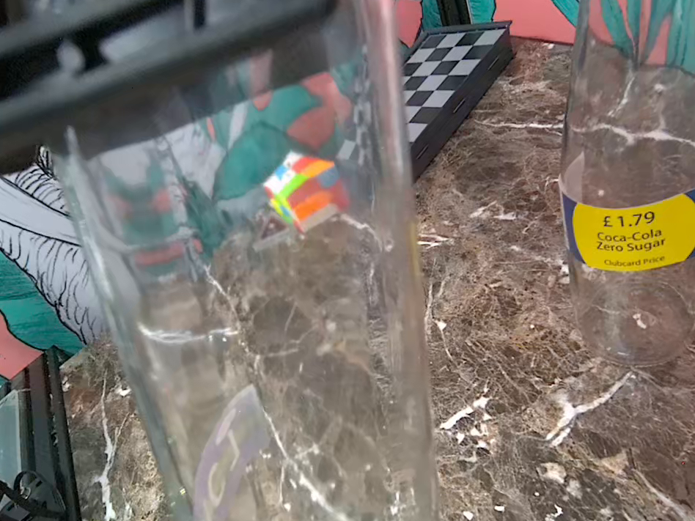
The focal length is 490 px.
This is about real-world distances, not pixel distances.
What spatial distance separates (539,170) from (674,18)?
0.972 ft

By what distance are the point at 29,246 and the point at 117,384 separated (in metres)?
0.202

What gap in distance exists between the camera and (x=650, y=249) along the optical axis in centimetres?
25.7

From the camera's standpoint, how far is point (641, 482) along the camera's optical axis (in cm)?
28.3

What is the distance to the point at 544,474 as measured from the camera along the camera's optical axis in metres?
0.305

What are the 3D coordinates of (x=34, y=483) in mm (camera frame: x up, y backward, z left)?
(-211, -463, 317)

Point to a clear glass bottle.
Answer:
(277, 328)

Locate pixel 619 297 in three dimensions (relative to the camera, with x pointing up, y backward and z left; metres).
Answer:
(-0.022, -0.289, -0.155)

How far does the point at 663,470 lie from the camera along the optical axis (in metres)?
0.283

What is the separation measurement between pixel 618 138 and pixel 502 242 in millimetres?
219

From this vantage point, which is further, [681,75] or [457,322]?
[457,322]

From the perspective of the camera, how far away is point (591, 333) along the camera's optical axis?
0.336 m

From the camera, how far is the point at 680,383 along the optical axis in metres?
0.314

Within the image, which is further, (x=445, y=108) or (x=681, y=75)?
(x=445, y=108)

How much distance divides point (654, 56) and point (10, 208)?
627mm

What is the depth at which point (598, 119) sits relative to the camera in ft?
0.789

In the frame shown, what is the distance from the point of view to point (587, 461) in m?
0.301

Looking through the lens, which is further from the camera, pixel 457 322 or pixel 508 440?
pixel 457 322
